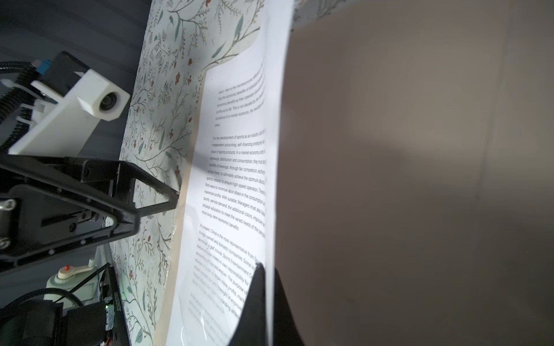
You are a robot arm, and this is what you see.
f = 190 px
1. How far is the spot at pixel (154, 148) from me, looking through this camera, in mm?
322 mm
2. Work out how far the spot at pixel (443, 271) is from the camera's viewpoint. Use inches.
2.8 in
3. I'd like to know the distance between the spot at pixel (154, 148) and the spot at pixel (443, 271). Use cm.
36.2 cm
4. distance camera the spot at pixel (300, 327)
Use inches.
4.2 in
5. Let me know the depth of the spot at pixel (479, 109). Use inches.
2.8 in
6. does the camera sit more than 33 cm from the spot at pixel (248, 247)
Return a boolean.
false
